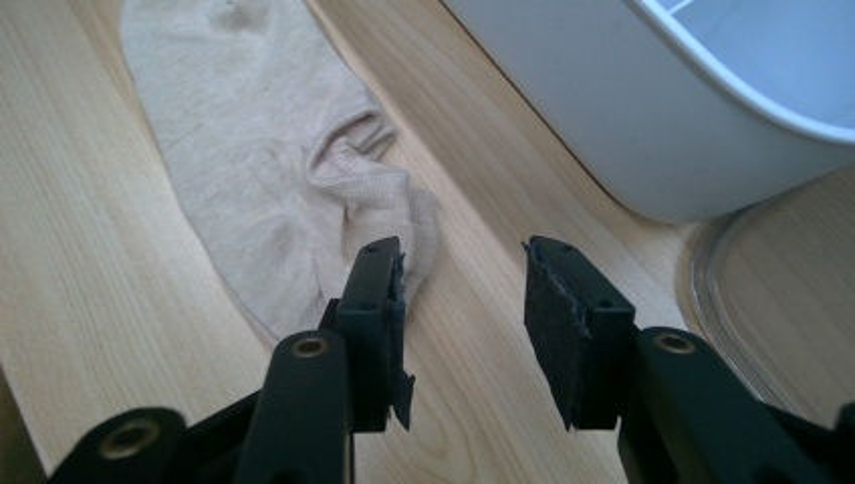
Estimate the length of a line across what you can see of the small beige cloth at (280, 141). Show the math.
Real size ~ 8.6 cm
Edges: (179, 199), (367, 93)
Size in the image = sqrt((367 - 179)**2 + (199 - 93)**2) = 216 px
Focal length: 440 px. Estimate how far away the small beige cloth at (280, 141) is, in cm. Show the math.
Distance from the camera = focal length * real size / size in the image = 440 * 8.6 / 216 = 17.5 cm
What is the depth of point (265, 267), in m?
0.165
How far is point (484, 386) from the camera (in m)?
0.154
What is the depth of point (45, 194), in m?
0.174
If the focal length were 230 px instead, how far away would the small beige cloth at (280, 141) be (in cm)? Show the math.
Distance from the camera = focal length * real size / size in the image = 230 * 8.6 / 216 = 9.2 cm
